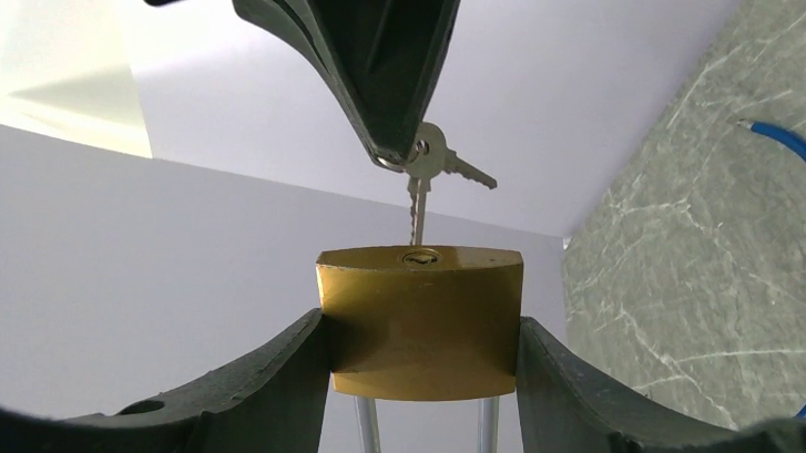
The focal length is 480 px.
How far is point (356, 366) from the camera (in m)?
0.132
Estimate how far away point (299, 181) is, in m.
0.985
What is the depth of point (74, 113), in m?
0.907
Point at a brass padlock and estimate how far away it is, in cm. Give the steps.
Location: (420, 304)
Opposite edges: (329, 323), (518, 323)
Span in pixels = 518 - 329 = 189 px
True span ≈ 5.3 cm
Distance from the camera = focal length × true span / span in pixels = 480 × 5.3 / 189 = 13.5 cm
